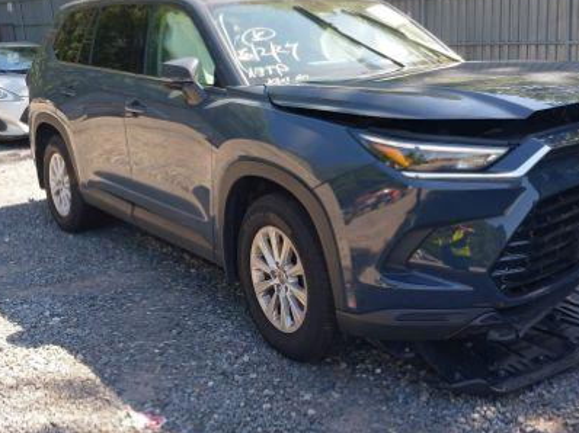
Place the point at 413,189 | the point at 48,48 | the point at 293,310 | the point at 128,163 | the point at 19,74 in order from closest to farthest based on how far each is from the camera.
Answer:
the point at 413,189
the point at 293,310
the point at 128,163
the point at 48,48
the point at 19,74

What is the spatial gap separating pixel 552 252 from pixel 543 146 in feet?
1.78

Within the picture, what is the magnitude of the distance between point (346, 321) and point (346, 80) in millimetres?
1293

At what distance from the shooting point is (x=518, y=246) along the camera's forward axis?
310 centimetres

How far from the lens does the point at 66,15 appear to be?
6.13 m

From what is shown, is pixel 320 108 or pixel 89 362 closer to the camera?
pixel 320 108

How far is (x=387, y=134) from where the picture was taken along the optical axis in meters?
3.11

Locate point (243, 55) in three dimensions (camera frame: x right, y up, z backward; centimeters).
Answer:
(-26, 90, -409)

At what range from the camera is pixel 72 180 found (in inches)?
234

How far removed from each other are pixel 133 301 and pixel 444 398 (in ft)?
7.20

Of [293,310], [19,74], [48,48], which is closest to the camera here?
[293,310]

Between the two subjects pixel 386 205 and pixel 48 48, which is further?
pixel 48 48

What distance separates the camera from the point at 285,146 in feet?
11.3

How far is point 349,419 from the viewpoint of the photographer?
3339 mm

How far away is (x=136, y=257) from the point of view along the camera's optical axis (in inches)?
220

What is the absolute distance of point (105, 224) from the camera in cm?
639

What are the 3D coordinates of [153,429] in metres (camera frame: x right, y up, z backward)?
(-0.61, -0.96, -3.33)

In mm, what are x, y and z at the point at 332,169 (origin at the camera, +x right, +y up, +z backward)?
(186, 207, -3212)

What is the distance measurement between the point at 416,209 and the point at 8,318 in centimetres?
286

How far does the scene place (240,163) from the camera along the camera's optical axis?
3.75m

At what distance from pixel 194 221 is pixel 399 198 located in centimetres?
168

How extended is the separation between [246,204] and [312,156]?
81 centimetres

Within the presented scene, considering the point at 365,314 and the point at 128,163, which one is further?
the point at 128,163
